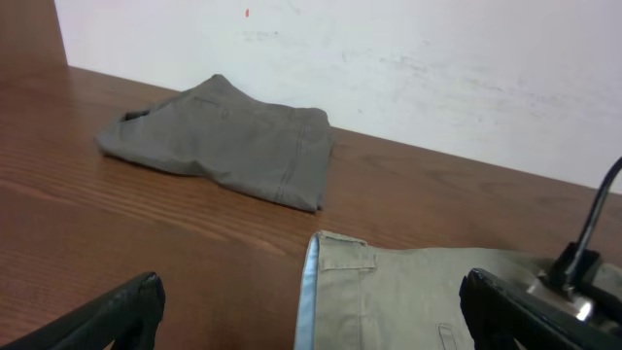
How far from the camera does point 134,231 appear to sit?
0.305 m

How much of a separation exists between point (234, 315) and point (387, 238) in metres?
0.194

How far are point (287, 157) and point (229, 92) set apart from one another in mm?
188

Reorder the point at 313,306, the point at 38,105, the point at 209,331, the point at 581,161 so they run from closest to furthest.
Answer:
the point at 209,331 → the point at 313,306 → the point at 38,105 → the point at 581,161

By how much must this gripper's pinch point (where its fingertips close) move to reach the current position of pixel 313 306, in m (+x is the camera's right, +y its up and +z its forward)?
(0.001, -0.079, 0.175)

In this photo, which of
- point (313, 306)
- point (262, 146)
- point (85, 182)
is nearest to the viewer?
point (313, 306)

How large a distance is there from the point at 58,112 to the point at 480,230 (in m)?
0.622

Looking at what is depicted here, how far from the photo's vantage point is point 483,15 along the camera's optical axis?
0.474m

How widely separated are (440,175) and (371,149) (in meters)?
0.124

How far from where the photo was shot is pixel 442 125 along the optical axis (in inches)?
22.56

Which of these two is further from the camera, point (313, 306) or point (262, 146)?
point (262, 146)

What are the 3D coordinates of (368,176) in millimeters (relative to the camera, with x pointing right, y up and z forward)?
(84, -1, 480)

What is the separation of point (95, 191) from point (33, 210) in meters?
0.054

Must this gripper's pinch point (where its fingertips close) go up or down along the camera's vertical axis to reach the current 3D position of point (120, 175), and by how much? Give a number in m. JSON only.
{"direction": "up", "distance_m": 0.034}

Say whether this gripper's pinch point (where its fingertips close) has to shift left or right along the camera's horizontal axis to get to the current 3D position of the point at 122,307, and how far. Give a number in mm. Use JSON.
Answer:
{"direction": "left", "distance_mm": 45}

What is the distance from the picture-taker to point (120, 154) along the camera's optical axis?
37.8cm

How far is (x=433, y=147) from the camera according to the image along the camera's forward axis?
597 millimetres

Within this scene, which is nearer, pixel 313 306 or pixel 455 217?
pixel 313 306

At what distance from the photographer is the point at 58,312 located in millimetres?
230

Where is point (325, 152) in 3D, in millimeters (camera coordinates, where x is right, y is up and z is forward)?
(17, 34, 452)

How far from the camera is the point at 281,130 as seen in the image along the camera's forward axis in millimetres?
462

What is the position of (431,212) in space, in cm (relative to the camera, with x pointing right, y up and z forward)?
(16.3, -5.0, 43.3)

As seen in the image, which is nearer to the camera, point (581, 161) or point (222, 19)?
point (222, 19)

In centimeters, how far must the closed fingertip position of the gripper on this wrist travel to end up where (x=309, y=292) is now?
19.9

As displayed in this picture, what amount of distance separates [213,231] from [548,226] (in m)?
0.473

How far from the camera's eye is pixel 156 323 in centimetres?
9.3

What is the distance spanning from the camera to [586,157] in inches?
22.63
